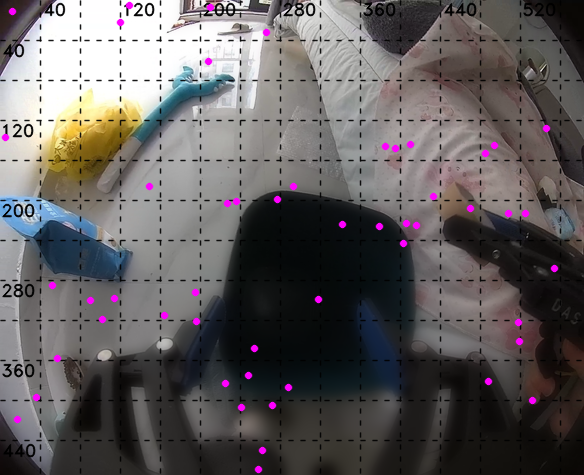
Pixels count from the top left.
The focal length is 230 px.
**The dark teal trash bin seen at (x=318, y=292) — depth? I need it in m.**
0.492

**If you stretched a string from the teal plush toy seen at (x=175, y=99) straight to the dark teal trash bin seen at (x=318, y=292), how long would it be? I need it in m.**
0.766

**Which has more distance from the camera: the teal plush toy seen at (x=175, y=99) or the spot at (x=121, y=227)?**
teal plush toy seen at (x=175, y=99)

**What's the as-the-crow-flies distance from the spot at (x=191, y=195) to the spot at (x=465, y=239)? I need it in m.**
0.566

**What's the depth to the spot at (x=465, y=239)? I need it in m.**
0.102

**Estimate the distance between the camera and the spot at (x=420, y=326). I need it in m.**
0.224

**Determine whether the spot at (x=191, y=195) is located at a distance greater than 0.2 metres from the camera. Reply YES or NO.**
YES

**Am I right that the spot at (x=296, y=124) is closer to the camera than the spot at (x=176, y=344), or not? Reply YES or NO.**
NO

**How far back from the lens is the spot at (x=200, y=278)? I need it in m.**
0.466

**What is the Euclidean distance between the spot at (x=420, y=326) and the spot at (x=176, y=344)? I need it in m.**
0.258

